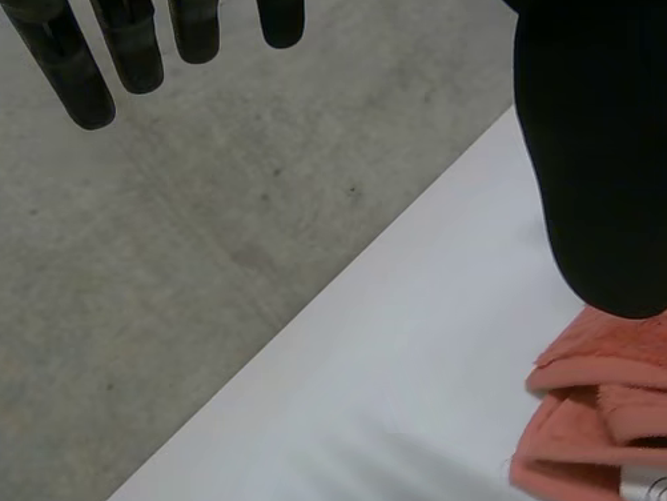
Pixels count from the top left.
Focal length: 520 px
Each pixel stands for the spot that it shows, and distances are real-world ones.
**What distance separates pixel (x=393, y=133) from pixel (x=426, y=395)?**
They're about 0.508 m apart.

**Using depth, how far is pixel (x=9, y=161) from pixel (x=433, y=164)?**
Looks like 0.592 m.

**Measure how far pixel (x=215, y=392) and pixel (x=354, y=453) are from each other.**
Around 0.347 m.

**Identify whichever of pixel (x=437, y=256) and pixel (x=393, y=133) lies farther from the camera.**
Probably pixel (x=393, y=133).

**Pixel (x=354, y=453) is less than 0.7 m from camera, true? Write 1 for yes and 0 for no.**
1

**Say which is more distant from the camera: pixel (x=433, y=164) or pixel (x=215, y=392).**
Pixel (x=433, y=164).

**Camera-to-pixel (x=426, y=395) range?**
Somewhere near 0.383 m.

**Distance of pixel (x=9, y=161) from the lens?**
About 0.582 m from the camera.

